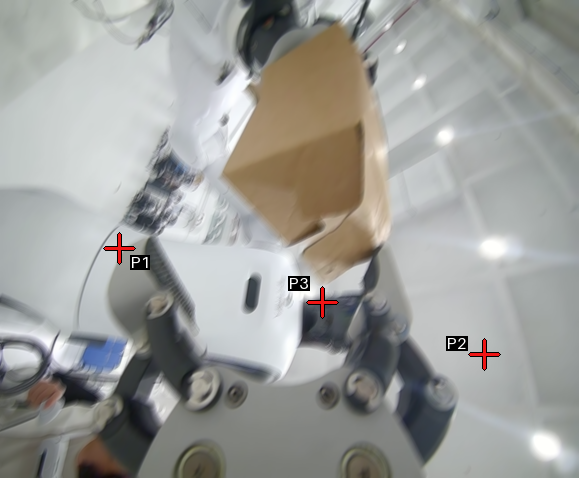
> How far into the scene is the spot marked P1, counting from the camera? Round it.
36 cm
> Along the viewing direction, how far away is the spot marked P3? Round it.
61 cm
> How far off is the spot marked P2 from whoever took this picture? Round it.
302 cm
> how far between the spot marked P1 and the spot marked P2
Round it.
455 cm
